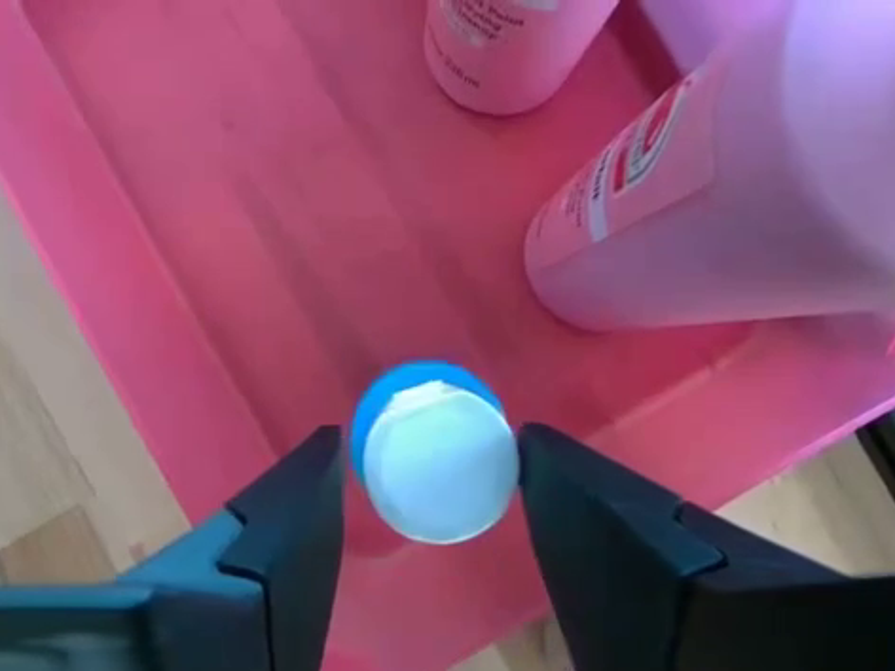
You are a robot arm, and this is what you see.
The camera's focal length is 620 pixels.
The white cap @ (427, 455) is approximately 2.6 centimeters in width.
